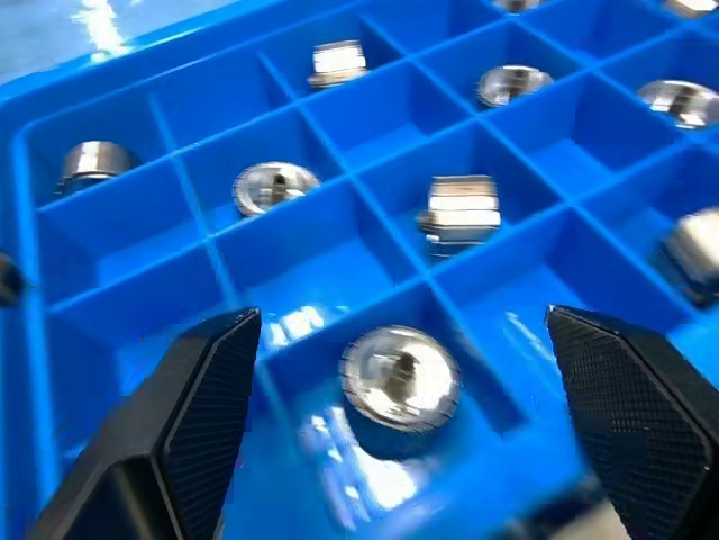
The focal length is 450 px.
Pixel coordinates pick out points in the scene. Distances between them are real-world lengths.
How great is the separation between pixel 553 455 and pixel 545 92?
0.148 metres

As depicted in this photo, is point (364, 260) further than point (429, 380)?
Yes

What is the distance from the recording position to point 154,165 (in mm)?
174

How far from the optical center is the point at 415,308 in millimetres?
152

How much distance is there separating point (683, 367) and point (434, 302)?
8.1 cm

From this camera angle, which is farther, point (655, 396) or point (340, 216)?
point (340, 216)

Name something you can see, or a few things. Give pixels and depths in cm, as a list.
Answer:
- dropped roller (401, 374): 13.6 cm

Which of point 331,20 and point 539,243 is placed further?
point 331,20

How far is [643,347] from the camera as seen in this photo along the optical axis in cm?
7.4

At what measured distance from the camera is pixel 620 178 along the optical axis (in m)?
0.158

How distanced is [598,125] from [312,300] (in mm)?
148

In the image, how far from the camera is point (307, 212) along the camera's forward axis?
6.65 inches

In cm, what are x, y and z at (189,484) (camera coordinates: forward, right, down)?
(6.5, -2.4, 3.2)

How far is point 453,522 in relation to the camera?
0.093m

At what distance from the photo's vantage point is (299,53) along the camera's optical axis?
0.216 metres

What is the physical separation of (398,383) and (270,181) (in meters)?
0.104

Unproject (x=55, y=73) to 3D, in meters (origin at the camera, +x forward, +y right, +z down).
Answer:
(0.182, -0.124, -0.082)

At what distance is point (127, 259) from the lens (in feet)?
0.624
